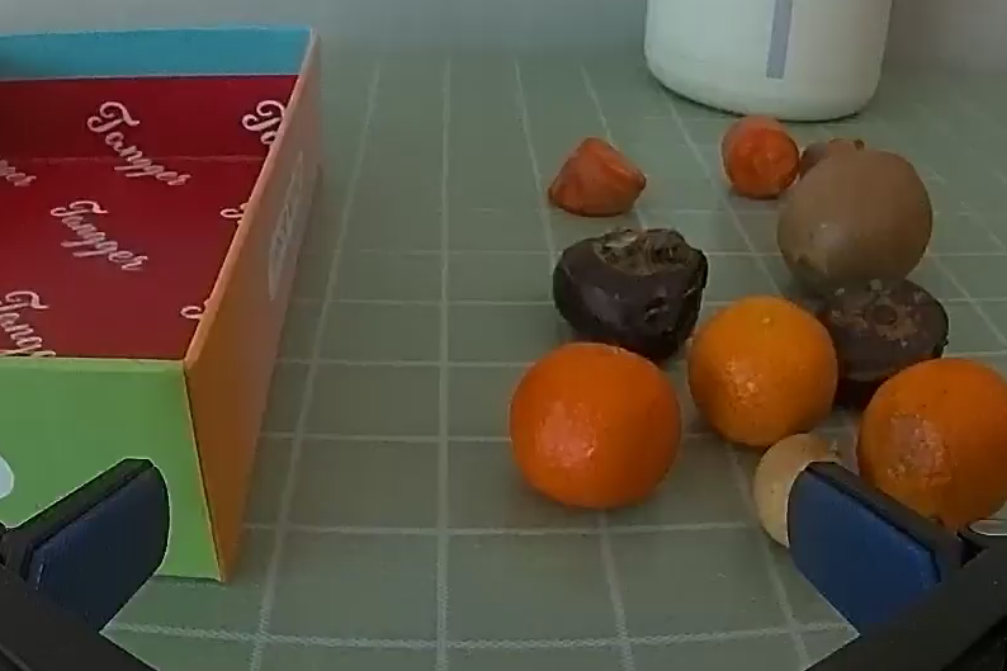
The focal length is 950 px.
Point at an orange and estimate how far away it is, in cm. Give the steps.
Location: (591, 409)
Edges: (508, 416), (680, 435)
Span in the image = sqrt((680 - 508)^2 + (435 - 416)^2) = 173 px
Actual span ≈ 3.9 cm
Distance = focal length * actual span / span in the image = 950 * 3.9 / 173 = 21.4 cm
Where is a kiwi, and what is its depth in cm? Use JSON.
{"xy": [859, 208], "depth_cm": 28.4}
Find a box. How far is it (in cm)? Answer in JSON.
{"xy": [20, 272], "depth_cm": 29.5}
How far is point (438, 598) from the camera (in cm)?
18.8
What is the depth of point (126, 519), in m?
0.109
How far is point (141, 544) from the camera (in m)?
0.113
